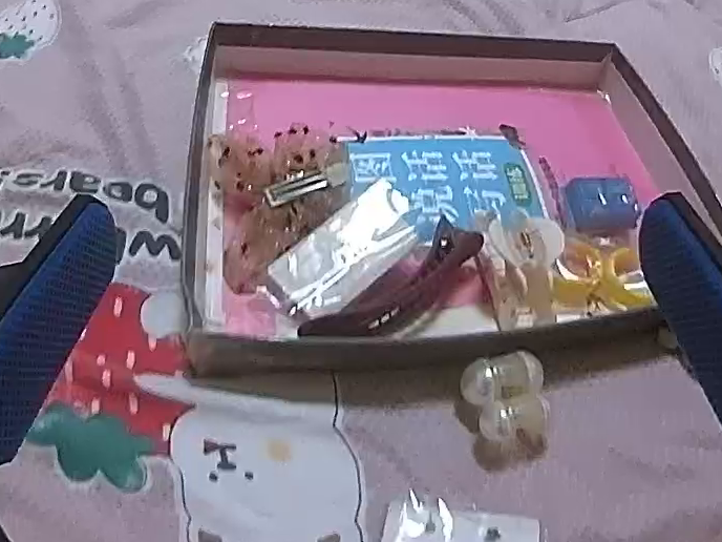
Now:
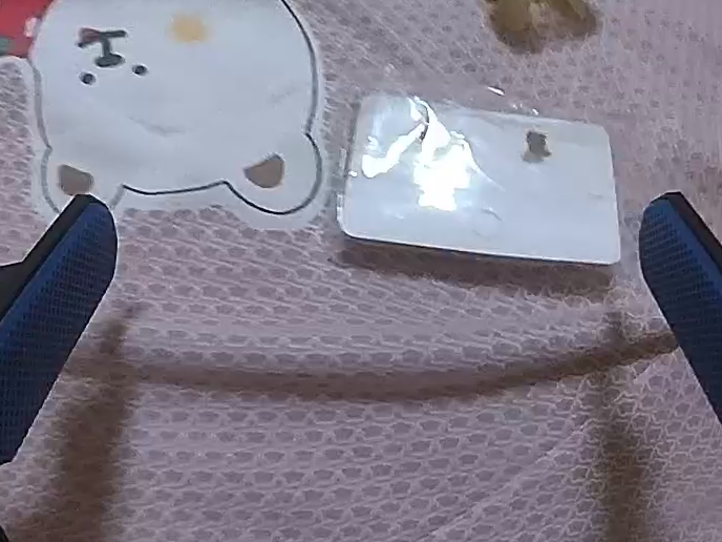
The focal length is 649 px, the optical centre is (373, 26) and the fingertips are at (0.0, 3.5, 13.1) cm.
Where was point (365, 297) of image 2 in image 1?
out of view
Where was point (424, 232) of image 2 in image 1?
out of view
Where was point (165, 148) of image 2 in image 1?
[267, 525]
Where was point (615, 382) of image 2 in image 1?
out of view
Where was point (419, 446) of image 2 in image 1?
out of view
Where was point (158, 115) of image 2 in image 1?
[262, 505]
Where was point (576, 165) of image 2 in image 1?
out of view
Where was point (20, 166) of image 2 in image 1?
[171, 527]
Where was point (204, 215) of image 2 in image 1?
out of view
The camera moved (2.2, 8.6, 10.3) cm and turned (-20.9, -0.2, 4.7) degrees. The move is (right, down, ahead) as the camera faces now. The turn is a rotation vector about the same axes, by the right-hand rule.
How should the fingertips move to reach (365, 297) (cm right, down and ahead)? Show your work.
Match in image 1: out of view, so can't triangulate
Estimated depth: about 13.1 cm
Right of the camera: about -0.2 cm
Down from the camera: about 5.8 cm
Offset = (right, down, depth) - fingertips = (-0.2, 5.8, 13.1) - (0.0, 3.5, 13.1) = (-0.2, 2.3, 0.0) cm
Between the fingers? no
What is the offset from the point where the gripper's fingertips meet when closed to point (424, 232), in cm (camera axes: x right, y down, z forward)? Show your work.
Match in image 1: out of view, so can't triangulate
Estimated depth: about 13.5 cm
Right of the camera = (x - centre x) * depth / focal length = (424 - 373) * 13.5 / 649 = 1.1 cm
Down from the camera = (y - centre y) * depth / focal length = (232 - 26) * 13.5 / 649 = 4.3 cm
Offset = (right, down, depth) - fingertips = (1.1, 4.3, 13.5) - (0.0, 3.5, 13.1) = (1.1, 0.8, 0.4) cm
Between the fingers? maybe
